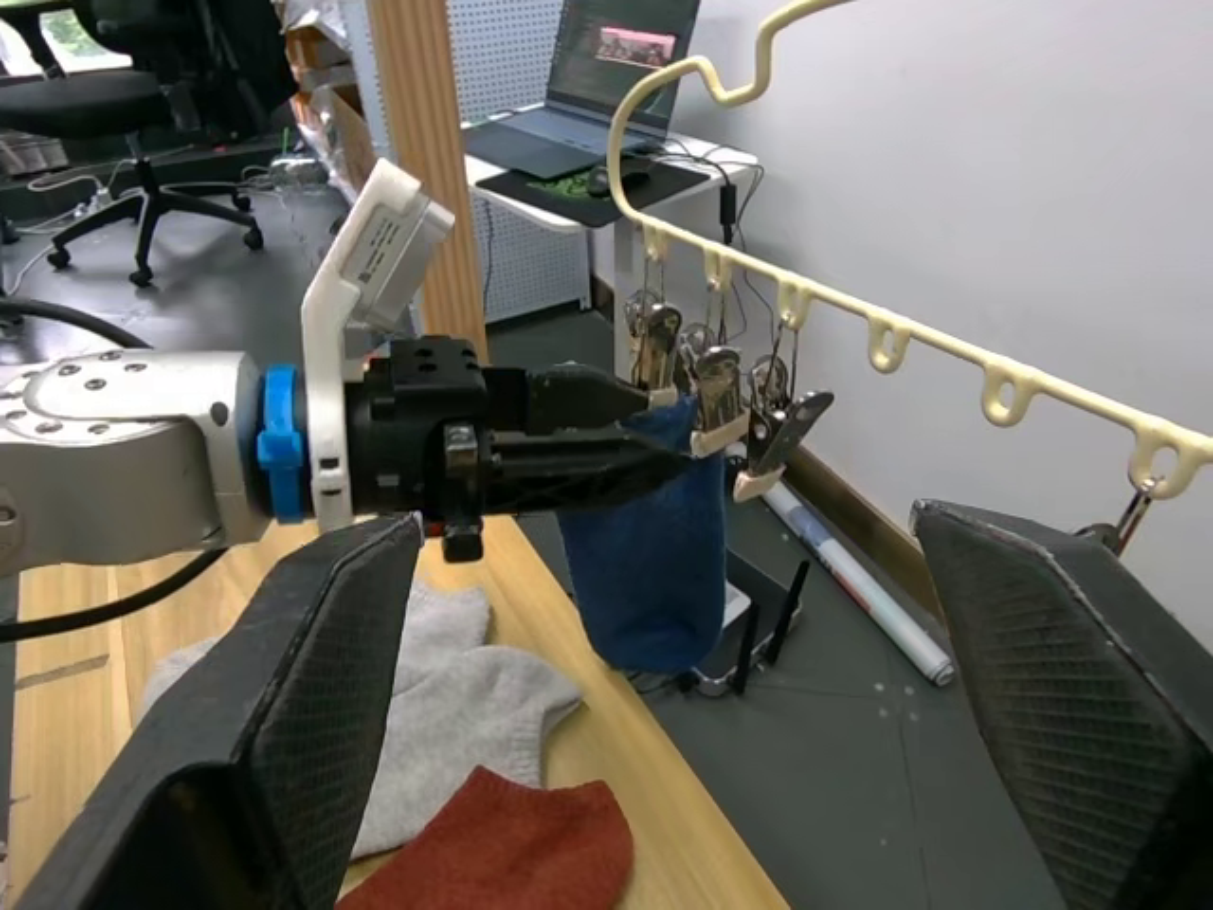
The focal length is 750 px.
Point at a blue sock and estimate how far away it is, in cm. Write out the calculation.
Position in the image: (654, 607)
Edge pixels: (576, 589), (724, 558)
Size in pixels = √((724 - 576)² + (589 - 558)²) = 151 px
Physical size ≈ 7.5 cm
Depth = focal length · physical size / size in pixels = 750 · 7.5 / 151 = 37.3 cm
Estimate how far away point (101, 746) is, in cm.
36.5
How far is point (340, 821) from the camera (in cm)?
7.5
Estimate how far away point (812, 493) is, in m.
1.307
